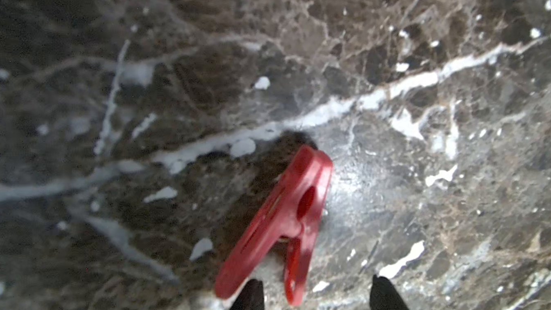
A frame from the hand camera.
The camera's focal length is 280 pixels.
Give the two-axis move, ignoring depth, that centers the gripper on the red clothespin.
=> 0.8 centimetres to the left, then 2.6 centimetres up
How much does the wrist need to advance for the fingertips to be even with the red clothespin?
=> 0.7 centimetres
